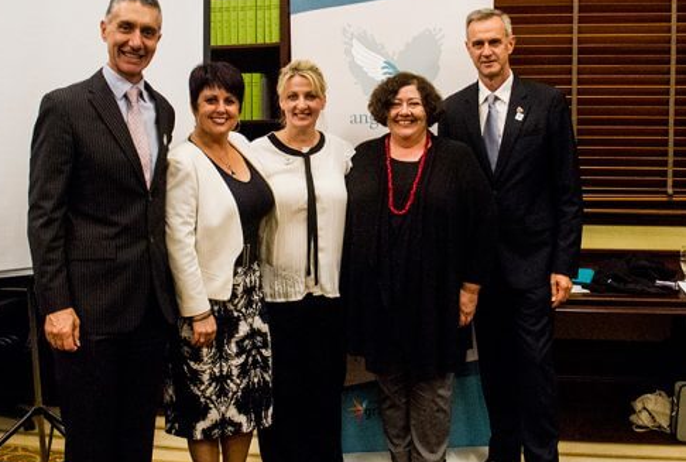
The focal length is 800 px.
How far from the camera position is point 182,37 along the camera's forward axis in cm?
274

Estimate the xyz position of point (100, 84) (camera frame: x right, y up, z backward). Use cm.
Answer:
(-63, 38, -208)

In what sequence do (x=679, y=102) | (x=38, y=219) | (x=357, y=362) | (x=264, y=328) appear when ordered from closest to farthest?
(x=38, y=219) < (x=264, y=328) < (x=357, y=362) < (x=679, y=102)

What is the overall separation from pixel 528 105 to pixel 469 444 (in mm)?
1300

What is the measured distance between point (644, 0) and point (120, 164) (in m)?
2.74

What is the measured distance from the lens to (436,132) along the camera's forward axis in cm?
295

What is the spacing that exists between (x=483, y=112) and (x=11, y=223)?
160cm

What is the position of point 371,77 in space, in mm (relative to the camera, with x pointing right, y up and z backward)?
(108, 579, -3034)

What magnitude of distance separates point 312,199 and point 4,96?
1.03 metres

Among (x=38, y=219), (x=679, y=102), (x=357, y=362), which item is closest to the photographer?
(x=38, y=219)

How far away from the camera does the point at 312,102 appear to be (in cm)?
253

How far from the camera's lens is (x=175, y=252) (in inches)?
86.4

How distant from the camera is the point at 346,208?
8.51 feet

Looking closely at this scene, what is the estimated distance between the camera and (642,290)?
3.21 m

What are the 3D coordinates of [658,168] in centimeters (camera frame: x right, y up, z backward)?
(146, 29, -376)

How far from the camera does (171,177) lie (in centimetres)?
221

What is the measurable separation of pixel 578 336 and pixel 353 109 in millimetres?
1731

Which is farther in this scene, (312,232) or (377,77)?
(377,77)

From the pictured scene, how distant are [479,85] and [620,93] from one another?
1.35 meters

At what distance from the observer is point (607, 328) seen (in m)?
3.91

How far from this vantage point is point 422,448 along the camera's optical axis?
2.66m

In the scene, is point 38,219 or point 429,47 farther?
point 429,47

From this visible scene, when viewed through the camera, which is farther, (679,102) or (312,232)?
(679,102)
